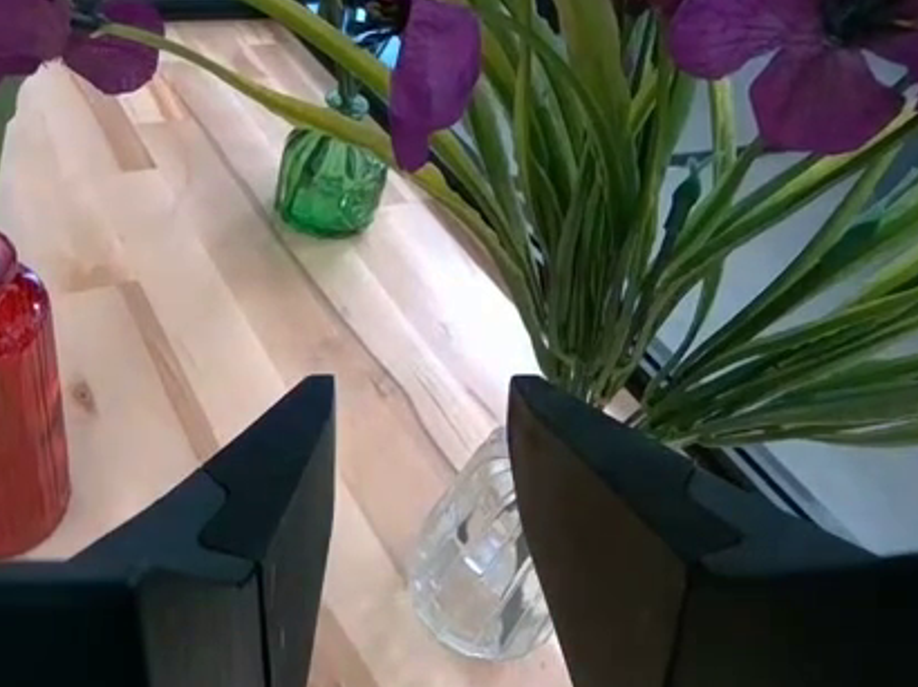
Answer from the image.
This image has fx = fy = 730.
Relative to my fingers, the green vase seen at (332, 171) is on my left.
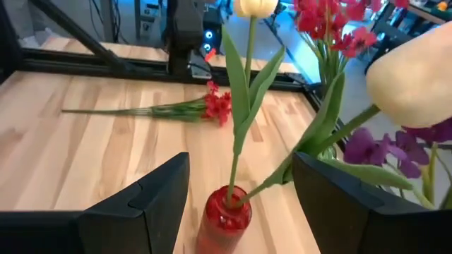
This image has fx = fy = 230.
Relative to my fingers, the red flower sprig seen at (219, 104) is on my left.
